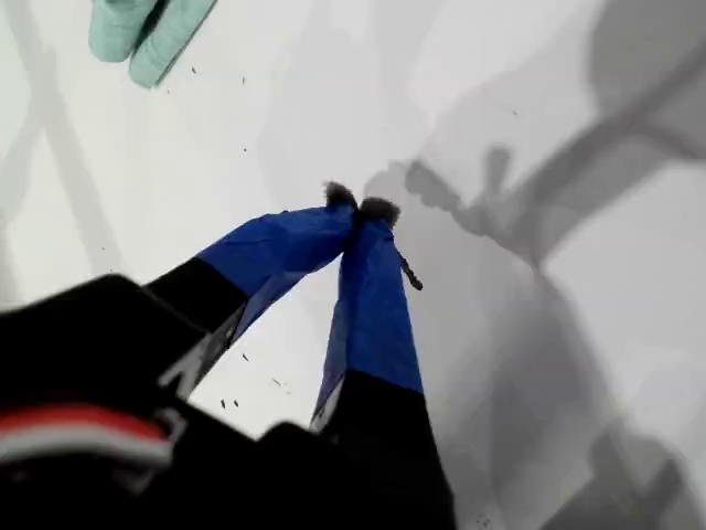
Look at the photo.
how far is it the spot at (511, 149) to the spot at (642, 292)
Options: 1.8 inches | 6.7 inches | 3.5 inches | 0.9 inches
1.8 inches
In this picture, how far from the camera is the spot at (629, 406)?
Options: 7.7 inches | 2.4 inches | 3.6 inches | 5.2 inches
5.2 inches
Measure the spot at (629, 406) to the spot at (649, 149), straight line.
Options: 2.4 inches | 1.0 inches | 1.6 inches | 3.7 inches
2.4 inches
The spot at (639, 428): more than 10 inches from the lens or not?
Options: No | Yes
No
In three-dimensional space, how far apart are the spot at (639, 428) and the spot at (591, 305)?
1.3 inches
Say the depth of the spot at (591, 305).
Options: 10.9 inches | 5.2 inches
5.2 inches
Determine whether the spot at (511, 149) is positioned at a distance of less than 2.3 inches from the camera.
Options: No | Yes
No
